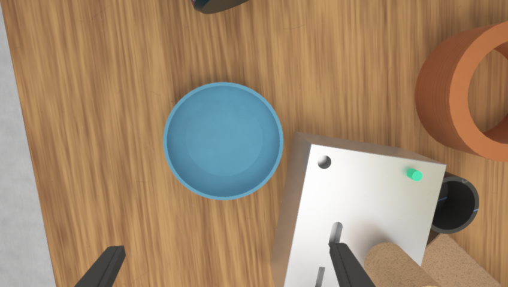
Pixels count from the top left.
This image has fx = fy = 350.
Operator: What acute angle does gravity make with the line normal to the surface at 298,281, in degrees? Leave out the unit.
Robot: 0
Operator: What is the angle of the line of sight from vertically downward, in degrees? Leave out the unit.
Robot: 10
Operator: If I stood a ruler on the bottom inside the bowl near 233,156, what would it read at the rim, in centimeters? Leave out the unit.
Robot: 1.9
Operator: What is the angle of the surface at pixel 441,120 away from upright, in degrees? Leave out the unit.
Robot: 0
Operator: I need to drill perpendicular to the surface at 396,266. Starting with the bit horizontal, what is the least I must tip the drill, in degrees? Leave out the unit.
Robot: 0
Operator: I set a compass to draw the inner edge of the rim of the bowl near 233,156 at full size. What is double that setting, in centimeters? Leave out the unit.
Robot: 8.7
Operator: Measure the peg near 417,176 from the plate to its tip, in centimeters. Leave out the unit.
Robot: 0.8
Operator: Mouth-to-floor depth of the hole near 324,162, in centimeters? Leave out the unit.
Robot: 1.2
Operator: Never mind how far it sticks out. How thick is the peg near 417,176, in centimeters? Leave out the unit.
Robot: 0.7
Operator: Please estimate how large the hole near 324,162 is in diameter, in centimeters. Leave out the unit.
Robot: 1.0
